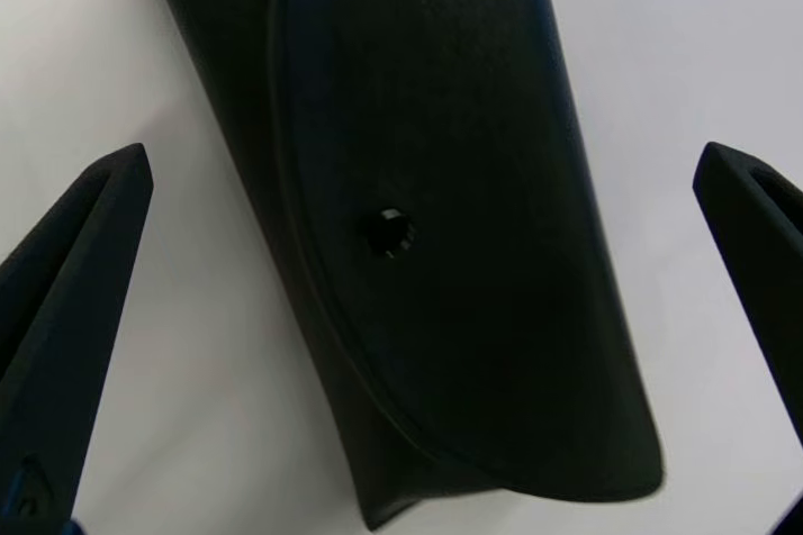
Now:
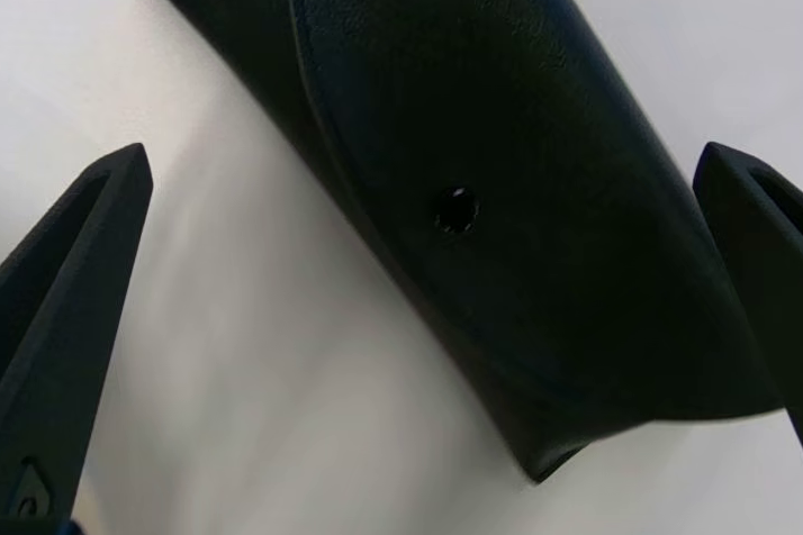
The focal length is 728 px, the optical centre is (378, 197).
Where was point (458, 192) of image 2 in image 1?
[391, 214]
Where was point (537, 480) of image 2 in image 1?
[372, 528]
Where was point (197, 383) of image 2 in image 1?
hidden
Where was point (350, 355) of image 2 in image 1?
[208, 360]
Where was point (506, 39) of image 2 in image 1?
[493, 65]
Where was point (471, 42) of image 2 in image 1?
[457, 57]
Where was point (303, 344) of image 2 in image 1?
[158, 337]
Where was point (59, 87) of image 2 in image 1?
out of view
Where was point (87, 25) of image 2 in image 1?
out of view
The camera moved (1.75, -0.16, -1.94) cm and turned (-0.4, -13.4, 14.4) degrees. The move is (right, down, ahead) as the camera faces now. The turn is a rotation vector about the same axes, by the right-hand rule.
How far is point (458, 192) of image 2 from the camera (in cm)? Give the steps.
Same point in image 1: (391, 214)
Lens distortion: small
With the camera's turn undone = (391, 214) rotated by (0.4, 13.4, -14.4) degrees = (567, 184)
Parallax in x = 567 − 458 = 109 px
Pixels from centre = 567 − 378 = 189 px
Depth = (focal length × move right − pixels from centre × move ahead) ÷ parallax = (728 × 1.75 − 189 × (-1.94)) ÷ 109 = (1274 − (-366.66)) ÷ 109 = 1640.66 ÷ 109 = 15.1 cm
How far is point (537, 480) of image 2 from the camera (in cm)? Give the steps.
Same point in image 1: (372, 528)
Lens distortion: small
With the camera's turn undone = (372, 528) rotated by (0.4, 13.4, -14.4) degrees = (629, 504)
Parallax in x = 629 − 537 = 92 px
Pixels from centre = 629 − 378 = 251 px
Depth = (focal length × move right − pixels from centre × move ahead) ÷ parallax = (728 × 1.75 − 251 × (-1.94)) ÷ 92 = (1274 − (-486.94)) ÷ 92 = 1760.94 ÷ 92 = 19.1 cm
